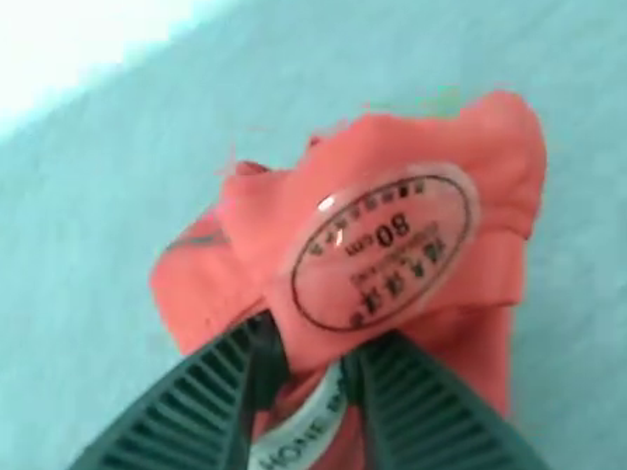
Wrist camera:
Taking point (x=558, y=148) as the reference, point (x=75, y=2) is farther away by 66mm.
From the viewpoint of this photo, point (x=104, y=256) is 333mm away.
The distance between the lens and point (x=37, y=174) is 351mm.
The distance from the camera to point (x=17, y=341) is 331mm.
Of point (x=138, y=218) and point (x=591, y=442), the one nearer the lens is point (x=591, y=442).
